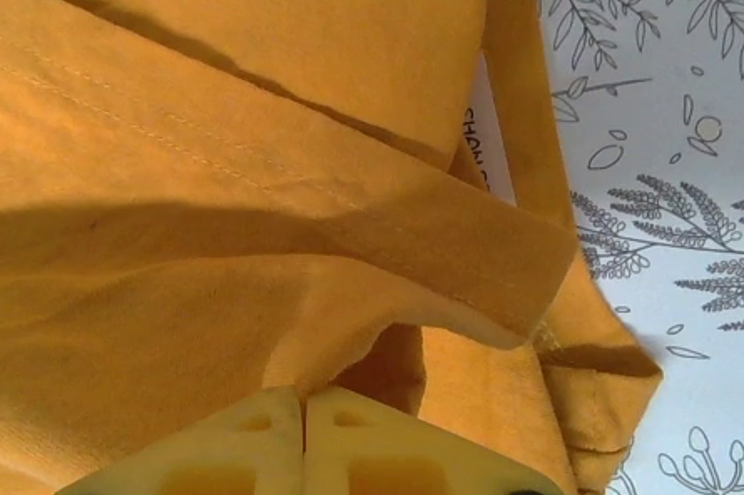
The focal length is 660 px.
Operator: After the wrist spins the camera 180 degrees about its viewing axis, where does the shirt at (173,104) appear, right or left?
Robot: Right
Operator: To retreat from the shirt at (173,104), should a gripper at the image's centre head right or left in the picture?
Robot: Right
